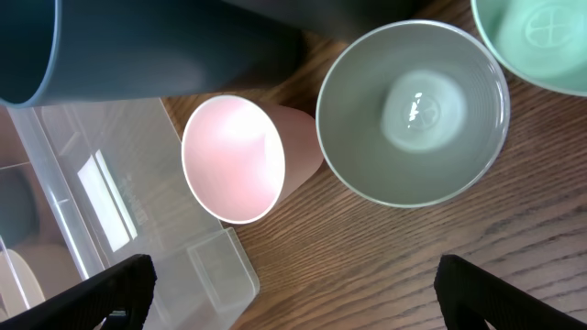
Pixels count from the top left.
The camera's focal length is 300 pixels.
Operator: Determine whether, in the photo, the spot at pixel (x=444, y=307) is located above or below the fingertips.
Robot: The spot at pixel (x=444, y=307) appears below the fingertips in the photo.
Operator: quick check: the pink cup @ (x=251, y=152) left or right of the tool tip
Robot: Left, no doubt.
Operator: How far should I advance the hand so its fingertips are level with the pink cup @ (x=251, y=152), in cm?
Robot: 14 cm forward.
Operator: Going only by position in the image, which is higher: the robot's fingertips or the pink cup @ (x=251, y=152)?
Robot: The pink cup @ (x=251, y=152) is higher in the image.
